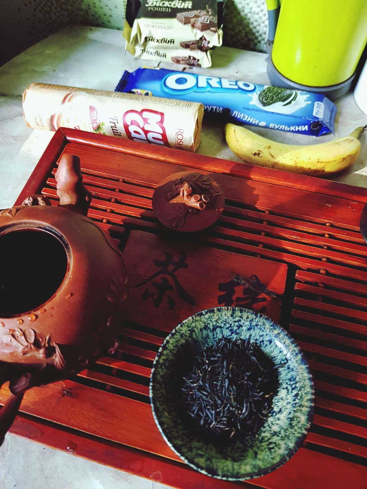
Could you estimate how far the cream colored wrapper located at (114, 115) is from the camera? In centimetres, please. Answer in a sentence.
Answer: Looking through the camera, the cream colored wrapper located at (114, 115) is about 49.2cm away.
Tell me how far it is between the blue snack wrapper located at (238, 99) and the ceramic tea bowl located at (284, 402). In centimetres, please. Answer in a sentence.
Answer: The distance of the blue snack wrapper located at (238, 99) from the ceramic tea bowl located at (284, 402) is about 32.8cm.
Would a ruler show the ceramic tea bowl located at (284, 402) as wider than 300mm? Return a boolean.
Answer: False
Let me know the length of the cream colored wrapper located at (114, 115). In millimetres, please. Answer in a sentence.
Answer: The overall length of the cream colored wrapper located at (114, 115) works out to 179mm.
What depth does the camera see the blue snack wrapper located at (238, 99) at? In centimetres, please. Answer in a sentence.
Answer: In camera coordinates, the blue snack wrapper located at (238, 99) has a depth of 52.2cm.
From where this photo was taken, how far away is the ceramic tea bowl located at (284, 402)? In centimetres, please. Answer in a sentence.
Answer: In camera coordinates, the ceramic tea bowl located at (284, 402) has a depth of 31.4cm.
